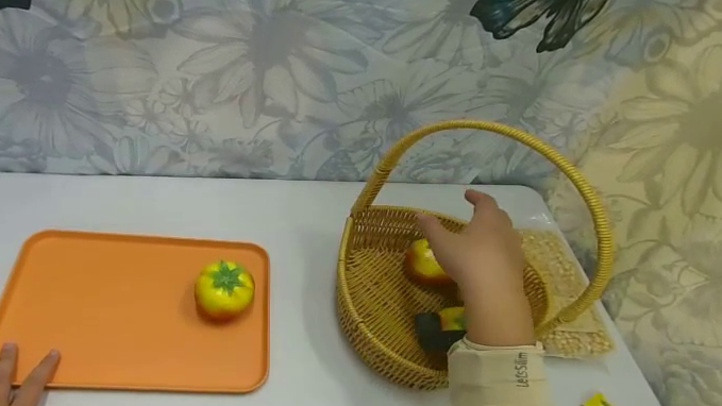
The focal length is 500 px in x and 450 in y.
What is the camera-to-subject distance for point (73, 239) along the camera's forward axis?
0.570 m

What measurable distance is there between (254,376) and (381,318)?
0.578 ft

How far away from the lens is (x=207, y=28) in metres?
0.535

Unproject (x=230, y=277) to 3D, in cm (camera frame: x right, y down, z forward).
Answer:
(-14.6, 9.2, 54.0)

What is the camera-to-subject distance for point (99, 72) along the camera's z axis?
21.54 inches

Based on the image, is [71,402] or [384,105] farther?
[384,105]

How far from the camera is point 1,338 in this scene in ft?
1.555

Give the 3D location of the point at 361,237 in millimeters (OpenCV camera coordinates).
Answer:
(0, 53, 682)

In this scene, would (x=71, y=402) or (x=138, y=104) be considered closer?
(x=71, y=402)

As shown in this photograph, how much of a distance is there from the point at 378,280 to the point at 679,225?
0.363 meters

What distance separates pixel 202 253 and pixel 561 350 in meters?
0.457

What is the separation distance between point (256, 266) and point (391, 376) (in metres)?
0.218

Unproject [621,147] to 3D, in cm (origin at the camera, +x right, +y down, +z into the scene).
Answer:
(34.2, -8.0, 73.0)

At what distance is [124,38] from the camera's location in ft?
1.720

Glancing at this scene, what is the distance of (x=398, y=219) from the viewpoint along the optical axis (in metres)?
0.676

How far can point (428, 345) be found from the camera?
0.503 metres

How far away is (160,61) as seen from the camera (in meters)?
0.560

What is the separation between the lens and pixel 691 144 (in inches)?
26.32

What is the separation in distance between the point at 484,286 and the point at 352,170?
14.78 inches

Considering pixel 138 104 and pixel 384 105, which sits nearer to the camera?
pixel 138 104

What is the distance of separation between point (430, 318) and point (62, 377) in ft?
1.267
